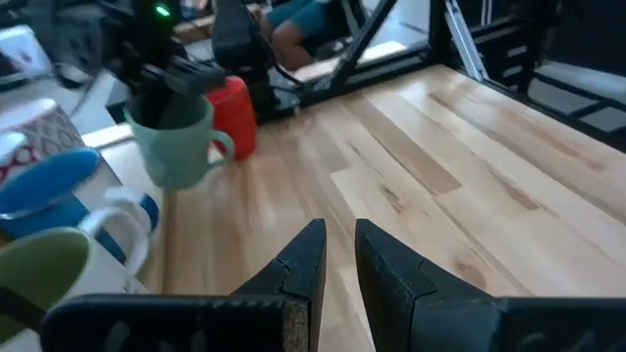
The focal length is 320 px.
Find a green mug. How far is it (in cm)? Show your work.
Position in the image: (172, 143)
Opposite edges: (169, 103), (199, 180)
Size in pixels = sqrt((199 - 169)^2 + (180 - 103)^2) = 83 px
Actual size ≈ 9.5 cm
Depth = focal length * actual size / size in pixels = 320 * 9.5 / 83 = 36.6 cm
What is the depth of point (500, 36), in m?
0.617
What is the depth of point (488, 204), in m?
0.343
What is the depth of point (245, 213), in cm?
40.1
